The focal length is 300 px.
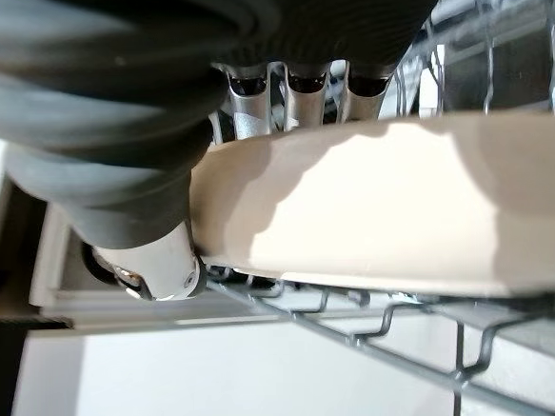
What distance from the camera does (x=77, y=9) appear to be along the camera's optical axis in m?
0.043

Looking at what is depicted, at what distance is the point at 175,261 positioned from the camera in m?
0.099

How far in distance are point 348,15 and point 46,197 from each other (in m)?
0.080

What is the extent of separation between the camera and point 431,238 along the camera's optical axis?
9.6 centimetres

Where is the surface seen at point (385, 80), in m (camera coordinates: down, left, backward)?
(-0.050, -0.042, -0.125)

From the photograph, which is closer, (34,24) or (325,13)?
(34,24)

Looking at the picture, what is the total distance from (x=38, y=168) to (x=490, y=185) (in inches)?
4.57

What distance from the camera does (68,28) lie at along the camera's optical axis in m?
0.043

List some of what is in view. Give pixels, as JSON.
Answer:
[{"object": "plate", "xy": [368, 204]}, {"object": "rack wires", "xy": [385, 324]}]

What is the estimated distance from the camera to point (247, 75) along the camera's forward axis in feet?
0.409

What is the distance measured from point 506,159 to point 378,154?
0.113ft

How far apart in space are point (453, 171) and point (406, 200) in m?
0.015

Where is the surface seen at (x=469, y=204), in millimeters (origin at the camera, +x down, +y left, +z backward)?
(-1, -57, -94)

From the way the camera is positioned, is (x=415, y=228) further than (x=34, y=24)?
Yes

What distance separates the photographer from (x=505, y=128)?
8.8 centimetres

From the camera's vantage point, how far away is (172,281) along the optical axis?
0.363 ft

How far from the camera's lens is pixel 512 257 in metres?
0.090

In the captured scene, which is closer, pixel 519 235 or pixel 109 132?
pixel 109 132
